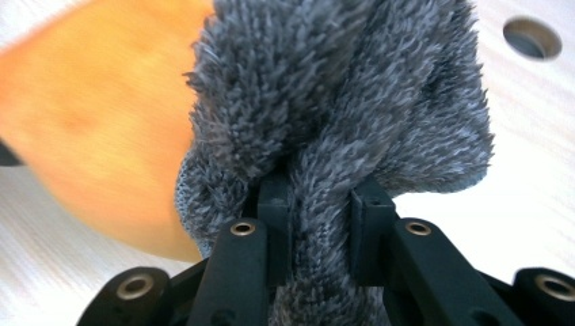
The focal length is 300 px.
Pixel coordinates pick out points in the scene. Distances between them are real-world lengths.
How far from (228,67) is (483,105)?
0.264 feet

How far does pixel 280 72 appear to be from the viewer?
0.228ft

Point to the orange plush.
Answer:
[88, 128]

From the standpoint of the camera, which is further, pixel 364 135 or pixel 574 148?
pixel 574 148

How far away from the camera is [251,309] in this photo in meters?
0.048

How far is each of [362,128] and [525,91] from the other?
236 millimetres

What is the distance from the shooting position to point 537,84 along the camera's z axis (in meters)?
0.238

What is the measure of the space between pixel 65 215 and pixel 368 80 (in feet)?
0.645

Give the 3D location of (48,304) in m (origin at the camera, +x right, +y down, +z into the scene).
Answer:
(-0.131, 0.078, 0.161)

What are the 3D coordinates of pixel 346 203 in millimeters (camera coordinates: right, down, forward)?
(17, 11, 82)

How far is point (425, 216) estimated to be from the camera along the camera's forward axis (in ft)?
0.623

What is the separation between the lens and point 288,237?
0.251 ft

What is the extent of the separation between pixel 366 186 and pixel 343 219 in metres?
0.011

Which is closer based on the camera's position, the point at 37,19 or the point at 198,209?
the point at 198,209

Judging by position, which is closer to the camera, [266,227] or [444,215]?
[266,227]

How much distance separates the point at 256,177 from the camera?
90 mm

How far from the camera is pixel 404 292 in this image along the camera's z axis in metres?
0.068

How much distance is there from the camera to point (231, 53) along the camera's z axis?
0.069 m
